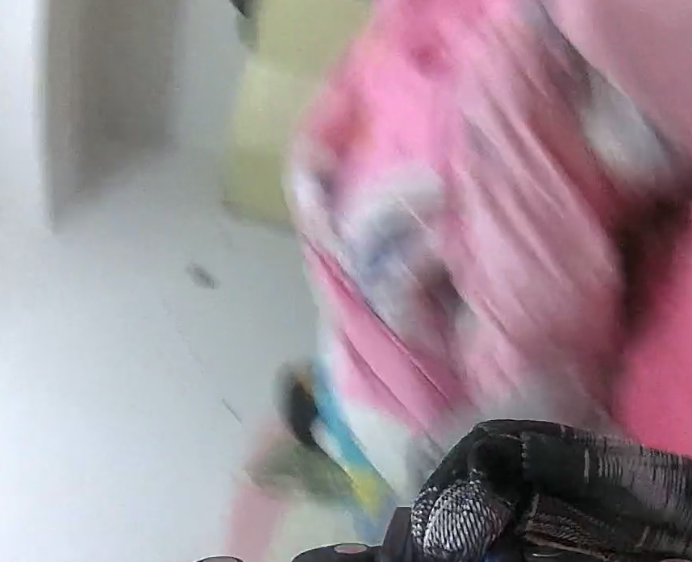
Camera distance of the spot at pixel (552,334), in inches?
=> 25 in.
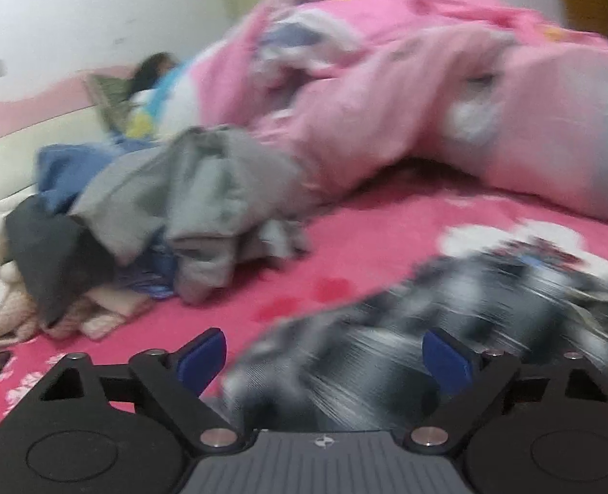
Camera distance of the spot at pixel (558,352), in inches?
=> 6 in.
